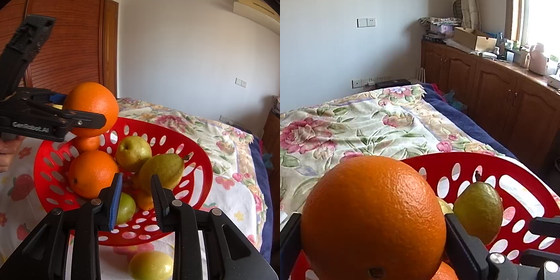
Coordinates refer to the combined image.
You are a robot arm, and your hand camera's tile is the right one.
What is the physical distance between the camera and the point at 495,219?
18.7 centimetres

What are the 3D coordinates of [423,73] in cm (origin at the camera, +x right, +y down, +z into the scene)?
(6.2, -70.1, 213.3)

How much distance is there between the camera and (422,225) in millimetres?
80

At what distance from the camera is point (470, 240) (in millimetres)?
88

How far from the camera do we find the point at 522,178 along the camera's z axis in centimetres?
21.2

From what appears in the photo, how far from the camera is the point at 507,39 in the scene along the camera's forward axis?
1.519 m

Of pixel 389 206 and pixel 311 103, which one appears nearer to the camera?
pixel 389 206

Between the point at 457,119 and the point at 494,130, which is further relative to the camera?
the point at 494,130

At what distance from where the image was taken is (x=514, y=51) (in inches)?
58.89

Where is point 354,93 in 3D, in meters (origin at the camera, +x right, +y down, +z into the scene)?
(-0.624, -0.469, 1.933)

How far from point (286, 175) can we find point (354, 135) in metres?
0.355

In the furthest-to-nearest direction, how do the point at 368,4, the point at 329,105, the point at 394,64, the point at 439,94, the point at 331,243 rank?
the point at 394,64
the point at 368,4
the point at 439,94
the point at 329,105
the point at 331,243

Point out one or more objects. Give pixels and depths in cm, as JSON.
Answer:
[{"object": "big orange", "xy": [373, 228], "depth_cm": 7.0}]

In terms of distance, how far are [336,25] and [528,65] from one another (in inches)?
62.18

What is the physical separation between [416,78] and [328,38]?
103.1cm

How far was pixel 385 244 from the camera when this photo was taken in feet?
0.229

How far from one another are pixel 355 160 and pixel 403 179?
0.024 metres

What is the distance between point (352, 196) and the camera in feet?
0.246
